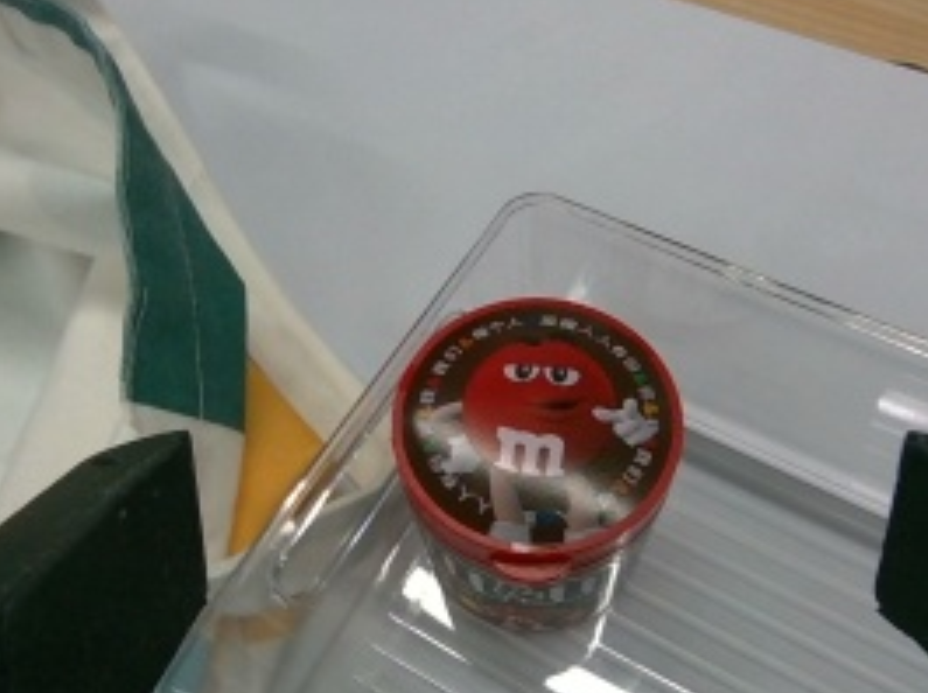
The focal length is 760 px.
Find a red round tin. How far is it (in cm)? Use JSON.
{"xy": [534, 404], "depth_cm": 16.7}
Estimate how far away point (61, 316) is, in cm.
28.2
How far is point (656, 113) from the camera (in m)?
0.32
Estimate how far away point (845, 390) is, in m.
0.25
